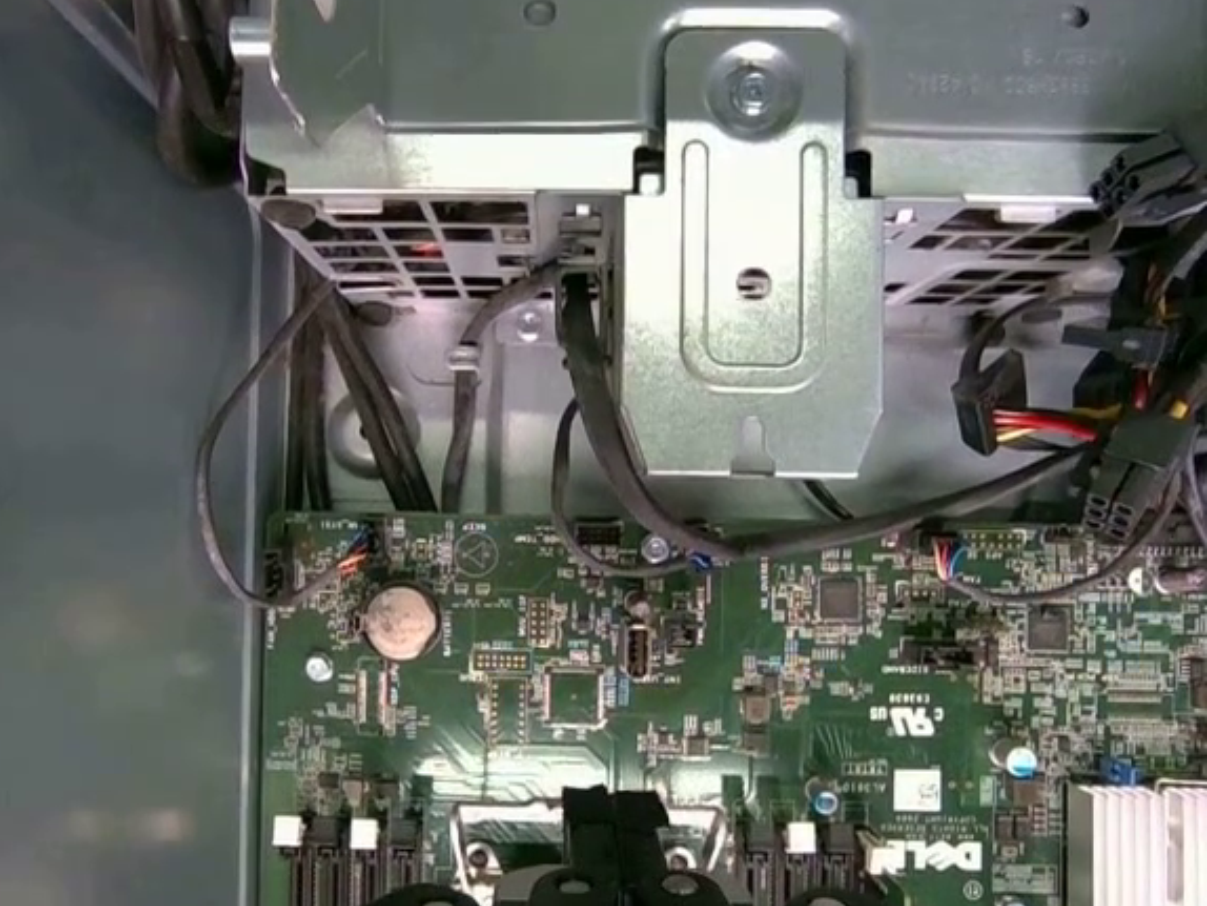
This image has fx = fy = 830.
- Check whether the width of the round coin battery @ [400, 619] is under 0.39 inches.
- No
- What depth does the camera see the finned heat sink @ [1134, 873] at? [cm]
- Somewhere near 22.0 centimetres.
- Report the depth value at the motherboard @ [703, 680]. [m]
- Roughly 0.233 metres.
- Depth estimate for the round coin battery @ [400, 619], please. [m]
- The round coin battery @ [400, 619] sits about 0.229 metres away.
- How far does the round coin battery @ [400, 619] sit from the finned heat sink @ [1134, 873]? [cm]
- It's about 20.8 centimetres.
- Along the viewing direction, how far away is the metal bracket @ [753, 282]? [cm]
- Roughly 15.4 centimetres from the viewpoint.
